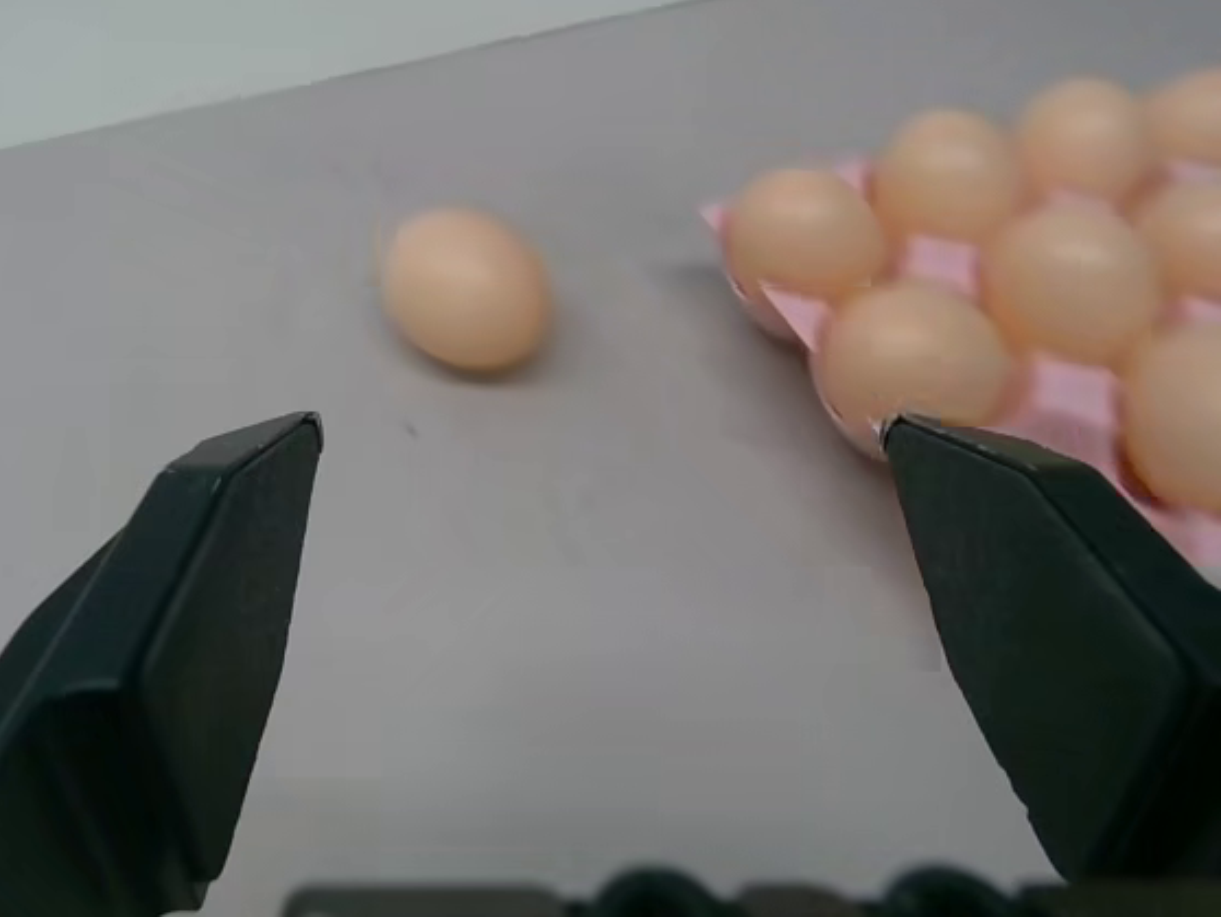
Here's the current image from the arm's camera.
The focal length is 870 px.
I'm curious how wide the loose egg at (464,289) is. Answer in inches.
1.7in
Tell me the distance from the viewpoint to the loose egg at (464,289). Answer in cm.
20.8cm
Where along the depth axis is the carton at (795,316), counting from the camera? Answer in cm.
20.9cm
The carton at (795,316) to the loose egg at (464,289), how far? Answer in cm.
8.0cm
